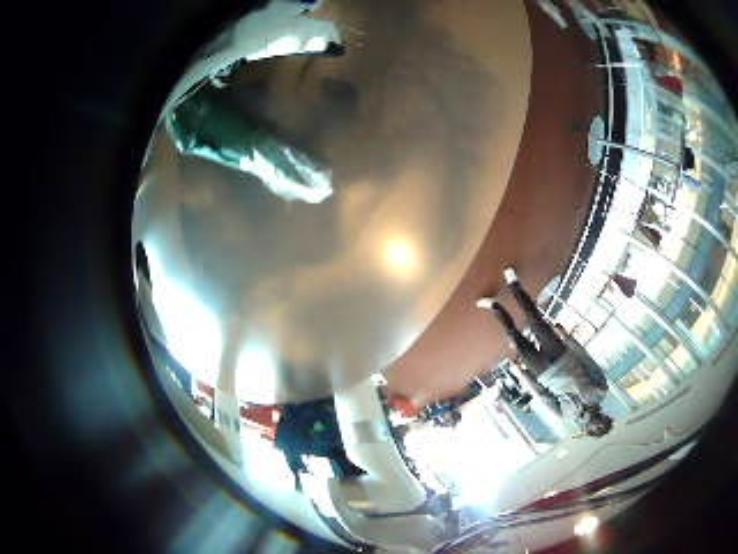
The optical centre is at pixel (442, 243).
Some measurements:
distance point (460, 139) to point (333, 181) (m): 0.074
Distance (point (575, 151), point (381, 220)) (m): 2.014
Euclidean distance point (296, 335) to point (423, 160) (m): 0.167
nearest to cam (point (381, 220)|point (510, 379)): point (381, 220)
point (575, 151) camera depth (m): 1.303
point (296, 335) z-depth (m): 0.104
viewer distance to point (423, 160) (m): 0.090
